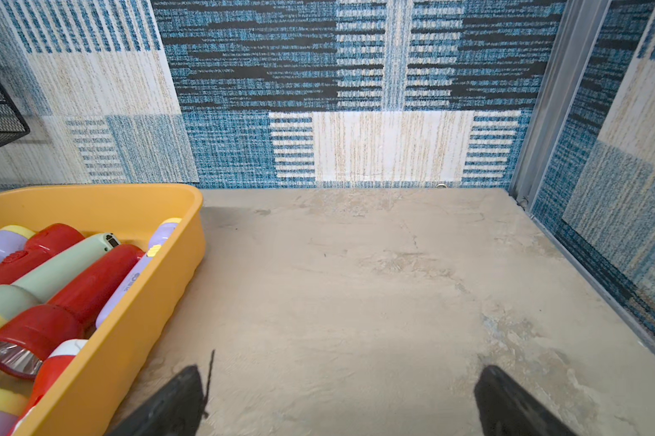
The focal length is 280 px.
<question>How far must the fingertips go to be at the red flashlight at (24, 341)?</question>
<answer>24.4 cm</answer>
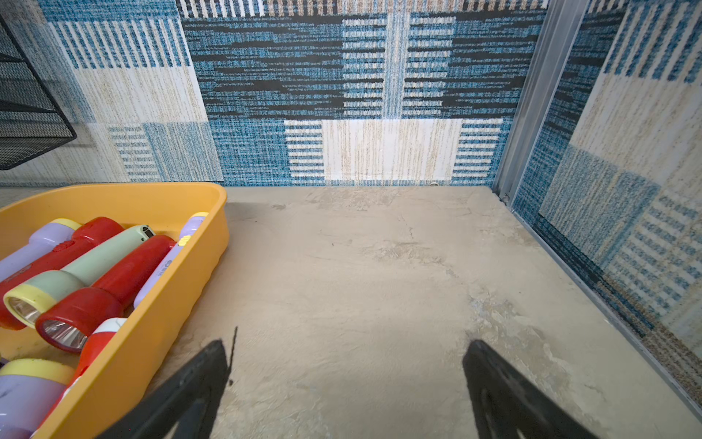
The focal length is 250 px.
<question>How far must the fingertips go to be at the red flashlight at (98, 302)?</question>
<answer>24.9 cm</answer>
